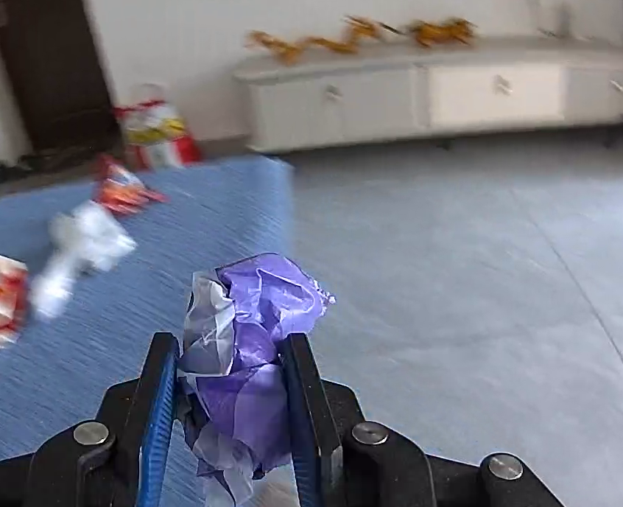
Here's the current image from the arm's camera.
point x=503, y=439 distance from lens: 0.7m
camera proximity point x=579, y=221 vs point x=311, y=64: point x=579, y=221
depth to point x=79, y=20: 2.1m
